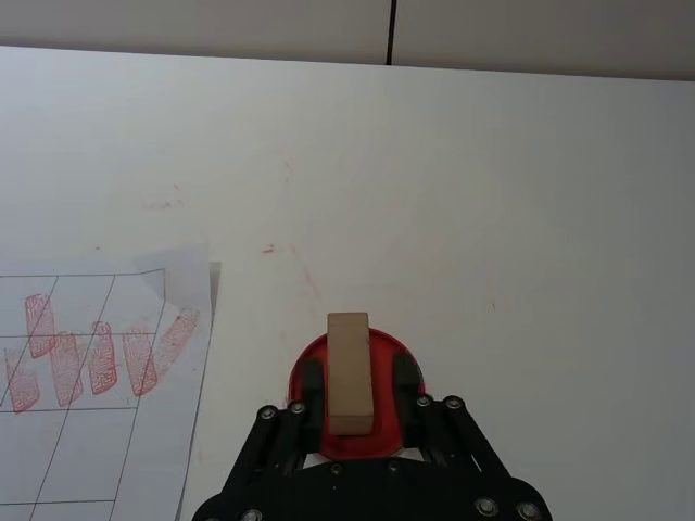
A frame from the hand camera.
- What's the camera depth reading for the white table at (489, 217)?
- 29.1 cm
- What's the camera depth reading for the surface at (571, 144)?
- 33.8 cm
- What's the camera depth reading for the surface at (664, 440)?
- 21.0 cm
- What's the camera depth reading for the surface at (538, 33)?
- 38.0 cm
- What's the camera depth reading for the surface at (497, 429)?
- 20.8 cm
- What's the camera depth reading for the surface at (444, 185)?
- 30.7 cm
- I want to know how far the surface at (311, 397) is from the camera.
- 15.1 cm
